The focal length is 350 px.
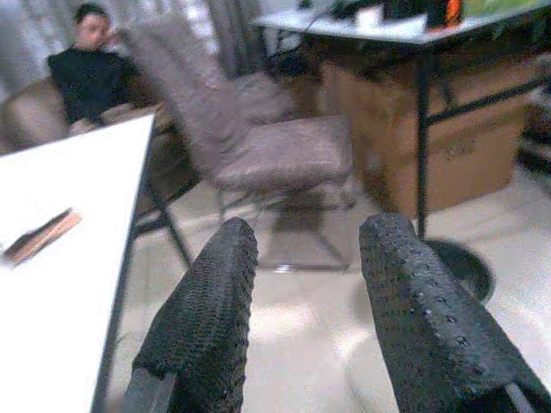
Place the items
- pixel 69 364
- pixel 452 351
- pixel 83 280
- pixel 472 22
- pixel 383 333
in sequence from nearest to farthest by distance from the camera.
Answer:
pixel 452 351, pixel 383 333, pixel 69 364, pixel 83 280, pixel 472 22

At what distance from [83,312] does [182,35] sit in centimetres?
101.2

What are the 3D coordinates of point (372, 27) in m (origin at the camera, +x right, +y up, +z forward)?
(0.281, 0.521, 1.032)

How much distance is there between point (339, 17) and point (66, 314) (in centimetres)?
131.5

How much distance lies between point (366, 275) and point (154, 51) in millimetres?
1028

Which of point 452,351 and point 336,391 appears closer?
point 452,351

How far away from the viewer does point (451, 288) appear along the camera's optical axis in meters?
0.063

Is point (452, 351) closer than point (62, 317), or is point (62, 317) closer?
point (452, 351)

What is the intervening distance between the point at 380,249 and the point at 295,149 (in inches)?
40.00

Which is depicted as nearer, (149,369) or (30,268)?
(149,369)

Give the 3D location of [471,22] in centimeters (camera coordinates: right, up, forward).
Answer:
(44.4, 41.6, 79.9)

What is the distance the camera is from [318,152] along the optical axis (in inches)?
40.47

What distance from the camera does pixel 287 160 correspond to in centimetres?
103.5

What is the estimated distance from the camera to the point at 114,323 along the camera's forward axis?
30.8 centimetres

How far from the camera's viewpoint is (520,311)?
947 mm

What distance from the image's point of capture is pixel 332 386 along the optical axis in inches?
35.17

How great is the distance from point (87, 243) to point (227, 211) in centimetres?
121.4

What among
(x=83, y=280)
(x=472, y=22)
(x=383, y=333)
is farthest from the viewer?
(x=472, y=22)

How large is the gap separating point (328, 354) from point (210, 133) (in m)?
0.728

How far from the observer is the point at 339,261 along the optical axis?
122.9 cm

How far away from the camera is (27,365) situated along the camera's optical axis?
0.897 feet

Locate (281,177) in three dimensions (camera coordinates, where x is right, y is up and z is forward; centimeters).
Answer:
(1.4, 7.7, 101.2)

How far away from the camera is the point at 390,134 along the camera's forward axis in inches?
45.06
